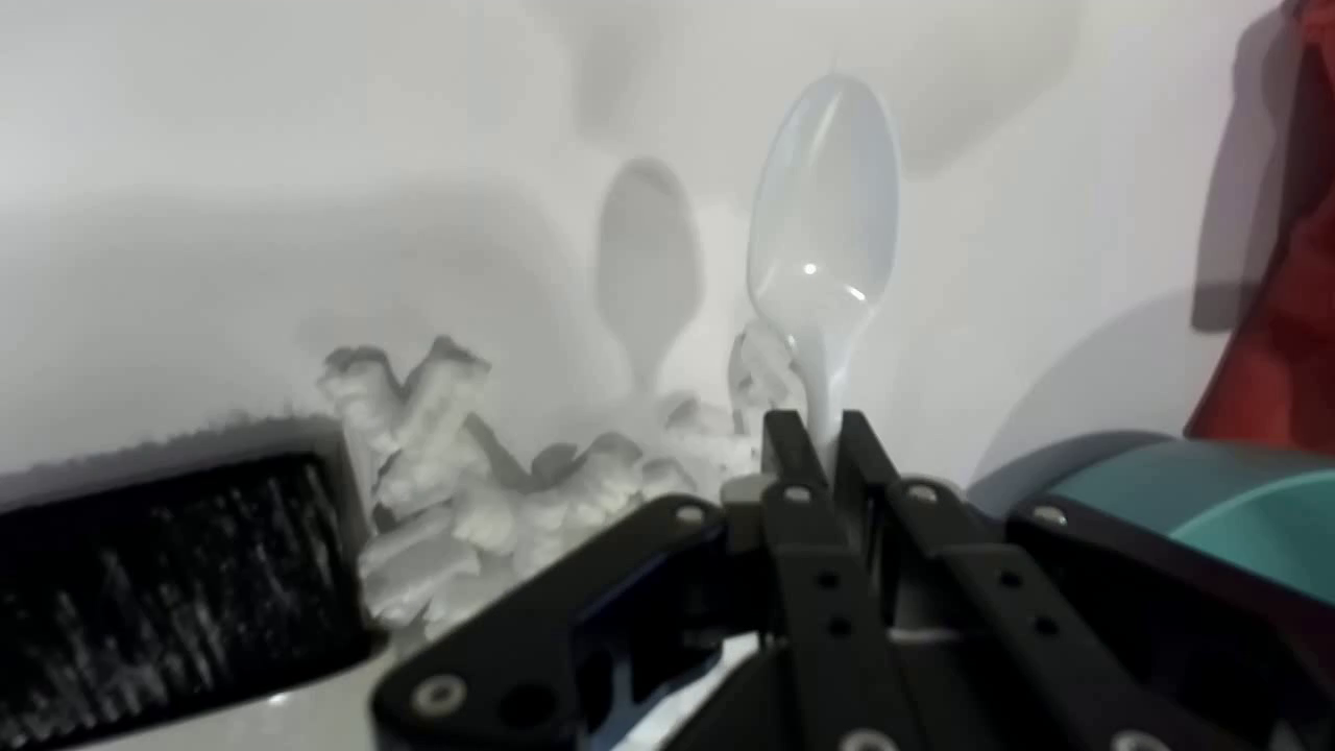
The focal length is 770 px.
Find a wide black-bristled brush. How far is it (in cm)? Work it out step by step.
Position in the image: (183, 603)
Edges: (139, 452), (198, 710)
Size in pixels = sqrt((198 - 139)^2 + (710 - 452)^2) = 265 px
Real size ≈ 7.2 cm
Depth = focal length * real size / size in pixels = 770 * 7.2 / 265 = 20.9 cm
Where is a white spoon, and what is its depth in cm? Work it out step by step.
Position in the image: (827, 196)
Edges: (747, 255), (884, 289)
Size in pixels = sqrt((884 - 747)^2 + (289 - 255)^2) = 141 px
Real size ≈ 3.0 cm
Depth = focal length * real size / size in pixels = 770 * 3.0 / 141 = 16.4 cm
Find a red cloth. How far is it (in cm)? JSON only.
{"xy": [1267, 405], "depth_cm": 28.5}
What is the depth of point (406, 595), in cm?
21.8
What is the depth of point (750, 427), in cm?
23.1
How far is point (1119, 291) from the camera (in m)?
0.26
